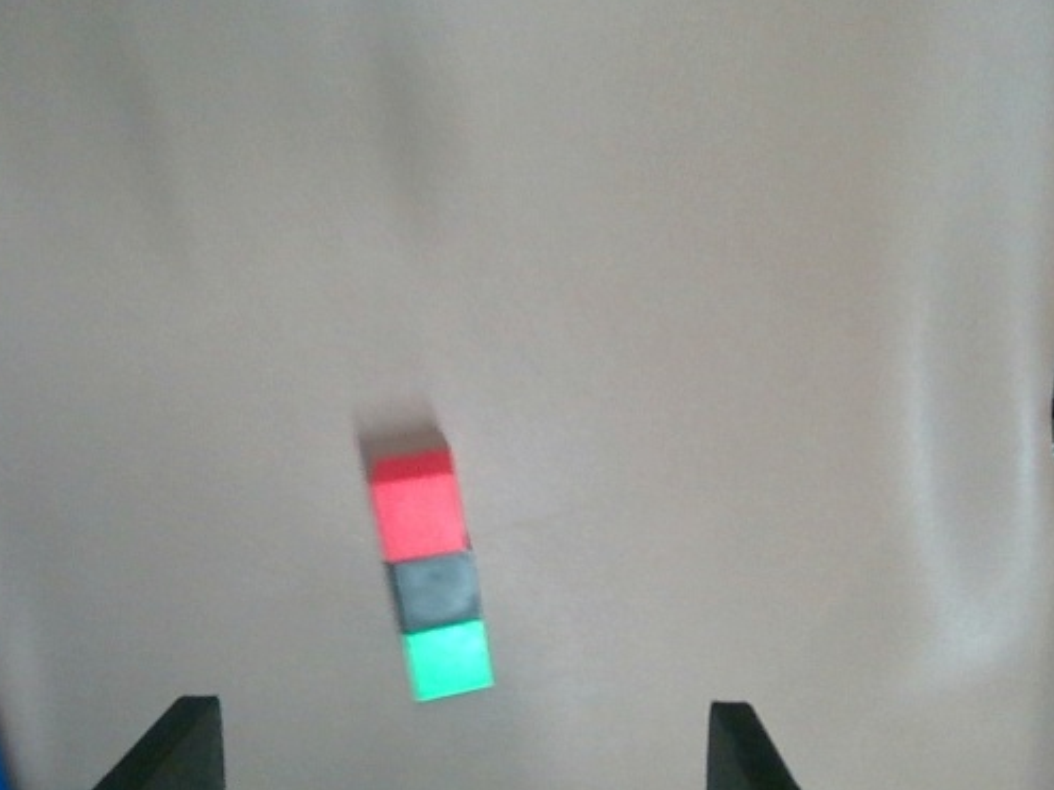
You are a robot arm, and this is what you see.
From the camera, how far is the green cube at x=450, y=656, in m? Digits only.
0.400
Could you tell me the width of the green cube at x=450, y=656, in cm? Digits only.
3.8
